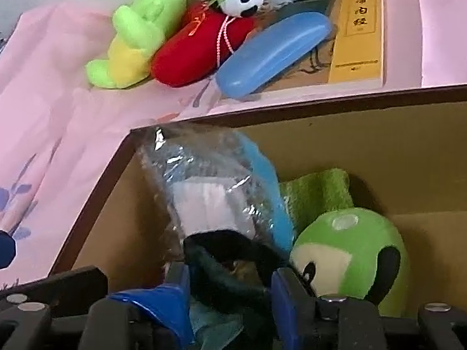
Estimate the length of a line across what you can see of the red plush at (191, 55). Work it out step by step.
Physical size: about 11.5 cm
Opposite edges: (169, 85), (224, 14)
Apparent size = sqrt((224 - 169)^2 + (85 - 14)^2) = 90 px
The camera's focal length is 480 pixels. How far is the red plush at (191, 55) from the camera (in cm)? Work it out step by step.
Depth = focal length * physical size / apparent size = 480 * 11.5 / 90 = 61.3 cm
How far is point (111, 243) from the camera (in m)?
0.311
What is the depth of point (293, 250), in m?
0.265
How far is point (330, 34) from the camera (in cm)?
52.5
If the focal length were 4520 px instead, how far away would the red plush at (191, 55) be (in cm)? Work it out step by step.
Depth = focal length * physical size / apparent size = 4520 * 11.5 / 90 = 577.6 cm
